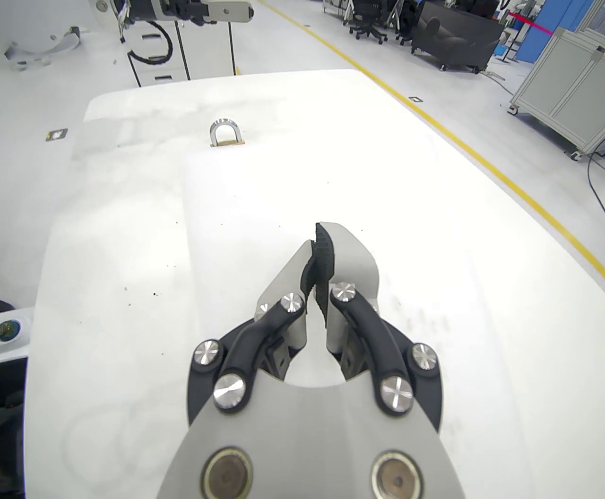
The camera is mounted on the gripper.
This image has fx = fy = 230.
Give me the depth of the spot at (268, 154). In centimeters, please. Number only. 34.8
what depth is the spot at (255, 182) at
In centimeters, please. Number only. 30.9
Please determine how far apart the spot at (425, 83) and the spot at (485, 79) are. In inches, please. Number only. 52.7
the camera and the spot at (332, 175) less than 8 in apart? no
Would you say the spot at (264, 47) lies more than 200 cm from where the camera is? yes
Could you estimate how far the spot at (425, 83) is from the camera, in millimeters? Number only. 2606
